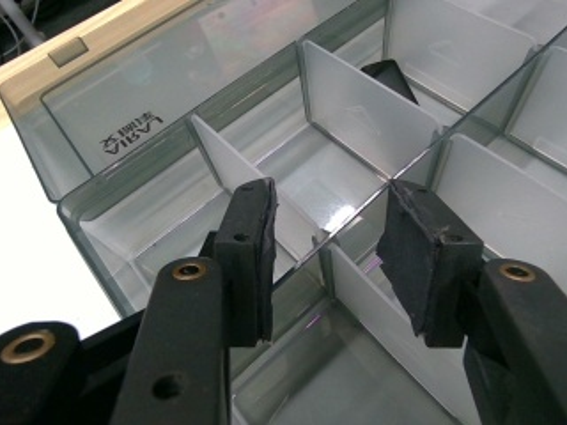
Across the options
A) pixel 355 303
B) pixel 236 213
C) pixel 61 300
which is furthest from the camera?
pixel 61 300

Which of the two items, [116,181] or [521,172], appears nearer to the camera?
[521,172]

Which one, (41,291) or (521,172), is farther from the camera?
(41,291)

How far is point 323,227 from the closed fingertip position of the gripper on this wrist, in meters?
0.03

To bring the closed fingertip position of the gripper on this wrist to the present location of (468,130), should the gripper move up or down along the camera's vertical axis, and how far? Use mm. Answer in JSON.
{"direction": "up", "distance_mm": 34}

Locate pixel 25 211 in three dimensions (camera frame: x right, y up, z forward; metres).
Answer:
(-0.112, 0.000, 0.173)

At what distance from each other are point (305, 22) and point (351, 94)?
0.344 feet

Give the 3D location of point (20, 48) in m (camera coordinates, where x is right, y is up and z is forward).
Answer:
(-0.927, 0.579, 1.402)

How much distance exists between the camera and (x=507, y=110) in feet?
0.44

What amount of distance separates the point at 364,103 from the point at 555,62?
0.06 meters

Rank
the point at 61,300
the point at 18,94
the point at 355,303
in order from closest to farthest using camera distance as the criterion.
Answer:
the point at 355,303 < the point at 61,300 < the point at 18,94

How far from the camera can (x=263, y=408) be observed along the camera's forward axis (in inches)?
4.57

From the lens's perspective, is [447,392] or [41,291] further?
[41,291]

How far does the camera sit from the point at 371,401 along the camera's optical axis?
0.368 feet

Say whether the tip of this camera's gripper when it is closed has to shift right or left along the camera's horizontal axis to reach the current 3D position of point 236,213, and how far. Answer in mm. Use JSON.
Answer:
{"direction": "left", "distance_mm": 25}

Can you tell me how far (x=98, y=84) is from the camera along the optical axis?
0.695 ft

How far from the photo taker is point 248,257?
0.221ft

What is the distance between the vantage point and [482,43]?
13.3cm

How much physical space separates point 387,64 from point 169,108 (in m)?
0.11

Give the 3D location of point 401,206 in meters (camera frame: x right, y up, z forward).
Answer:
(0.024, 0.001, 0.079)

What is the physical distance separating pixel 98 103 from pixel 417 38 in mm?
159

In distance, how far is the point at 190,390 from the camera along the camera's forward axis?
0.04m

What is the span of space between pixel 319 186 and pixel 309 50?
2.00 inches

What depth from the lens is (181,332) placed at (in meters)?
0.05

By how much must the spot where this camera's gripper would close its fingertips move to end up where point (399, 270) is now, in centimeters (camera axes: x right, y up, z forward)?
(0.9, -0.5, -3.2)

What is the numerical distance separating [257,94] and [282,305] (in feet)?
0.27

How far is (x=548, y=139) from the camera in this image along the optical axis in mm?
136
